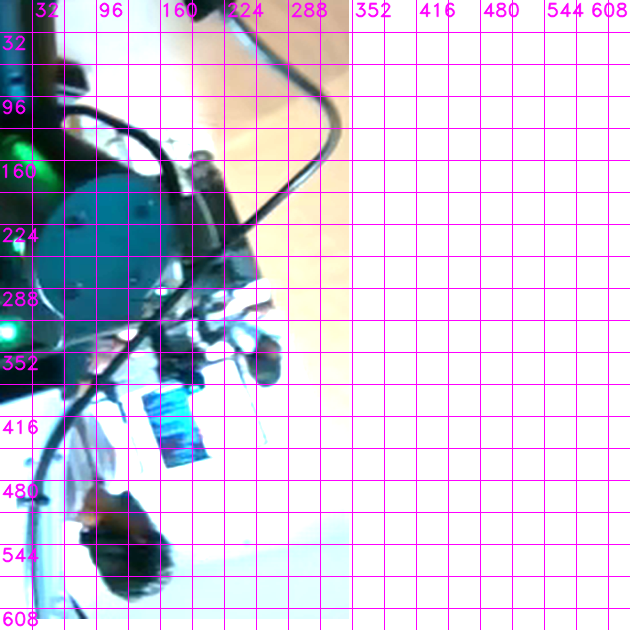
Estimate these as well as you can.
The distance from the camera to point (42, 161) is 0.25 m.
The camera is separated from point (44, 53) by 0.28 m.
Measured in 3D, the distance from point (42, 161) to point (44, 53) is 0.06 m.
